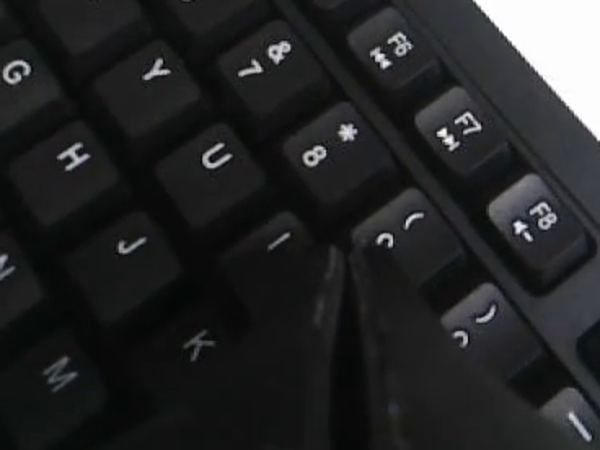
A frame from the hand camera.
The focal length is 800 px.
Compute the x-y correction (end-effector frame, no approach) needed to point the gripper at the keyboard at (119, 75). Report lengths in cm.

3.8 to the left / 3.3 up

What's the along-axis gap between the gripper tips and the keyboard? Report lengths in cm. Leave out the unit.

3.1

